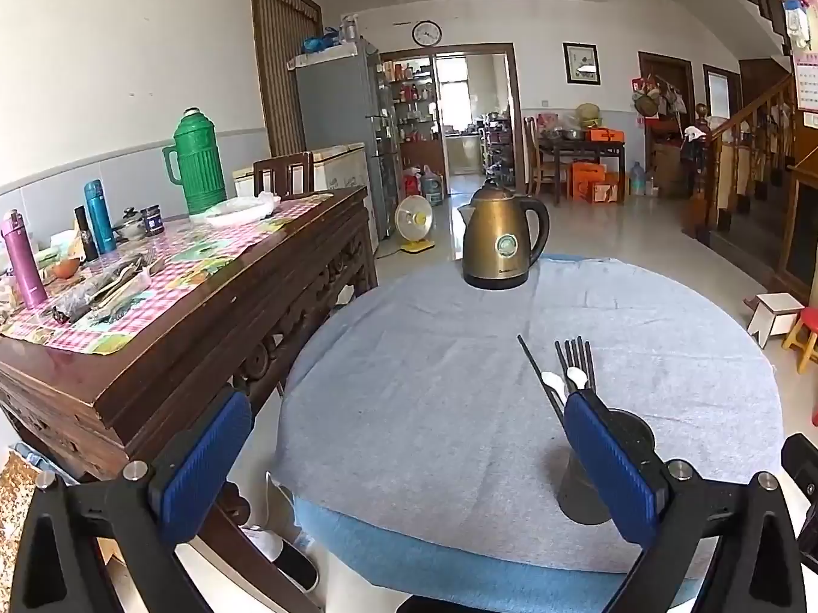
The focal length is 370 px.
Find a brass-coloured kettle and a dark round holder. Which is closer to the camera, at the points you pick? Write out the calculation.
Brass-coloured kettle: at (497, 254), depth ≈ 77.3 cm
Dark round holder: at (577, 498), depth ≈ 28.2 cm
Compare the depths: 28.2 < 77.3
Closer: dark round holder
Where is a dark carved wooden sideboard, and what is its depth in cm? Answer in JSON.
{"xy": [170, 373], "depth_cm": 34.1}
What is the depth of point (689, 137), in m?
2.222
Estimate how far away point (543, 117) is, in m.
4.146
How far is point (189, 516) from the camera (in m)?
0.067
